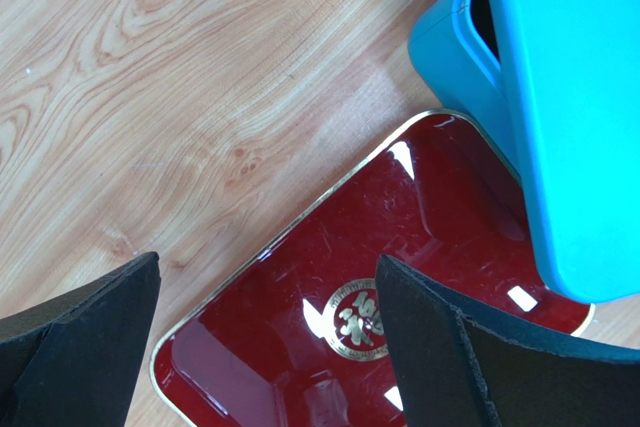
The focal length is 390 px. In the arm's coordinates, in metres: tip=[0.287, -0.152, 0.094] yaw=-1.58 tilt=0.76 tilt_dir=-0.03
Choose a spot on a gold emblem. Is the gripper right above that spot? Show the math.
Gold emblem: pixel (354, 337)
Where the gripper would land: (266, 231)
Error right in the image ≈ 0.057 m
Error up in the image ≈ -0.067 m
Image right, in the arm's axes = (cos(yaw), sin(yaw)) = (cos(-1.58), sin(-1.58)) = (-0.009, -1.000)
Image up, in the arm's axes = (-sin(yaw), cos(yaw)) = (1.000, -0.009)
Move = error right × image right + error up × image up = 0.057 × (-0.009, -1.000) + (-0.067) × (1.000, -0.009) = (-0.068, -0.056) m
New position = tip + move = (0.287, -0.152) + (-0.068, -0.056) = (0.219, -0.208) m
Length of the move = √((-0.068)² + (-0.056)²) = 0.088 m
Lined up (within 0.02 m)? 0.088 ≥ 0.02, so no
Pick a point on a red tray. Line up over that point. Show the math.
Red tray: pixel (270, 360)
Where the gripper would land: (266, 231)
Error right in the image ≈ 0.003 m
Error up in the image ≈ -0.083 m
Image right, in the arm's axes = (cos(yaw), sin(yaw)) = (cos(-1.58), sin(-1.58)) = (-0.009, -1.000)
Image up, in the arm's axes = (-sin(yaw), cos(yaw)) = (1.000, -0.009)
Move = error right × image right + error up × image up = 0.003 × (-0.009, -1.000) + (-0.083) × (1.000, -0.009) = (-0.083, -0.002) m
New position = tip + move = (0.287, -0.152) + (-0.083, -0.002) = (0.204, -0.154) m
Length of the move = √((-0.083)² + (-0.002)²) = 0.083 m
Lined up before moving (within 0.02 m)? 0.083 ≥ 0.02, so no
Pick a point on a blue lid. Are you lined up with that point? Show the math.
Blue lid: pixel (570, 42)
Where the gripper would land: (266, 231)
Error right in the image ≈ 0.123 m
Error up in the image ≈ 0.090 m
Image right, in the arm's axes = (cos(yaw), sin(yaw)) = (cos(-1.58), sin(-1.58)) = (-0.009, -1.000)
Image up, in the arm's axes = (-sin(yaw), cos(yaw)) = (1.000, -0.009)
Move = error right × image right + error up × image up = 0.123 × (-0.009, -1.000) + 0.090 × (1.000, -0.009) = (0.089, -0.124) m
New position = tip + move = (0.287, -0.152) + (0.089, -0.124) = (0.376, -0.276) m
Length of the move = √(0.089² + (-0.124)²) = 0.153 m
Lined up (within 0.02 m)? 0.153 ≥ 0.02, so no
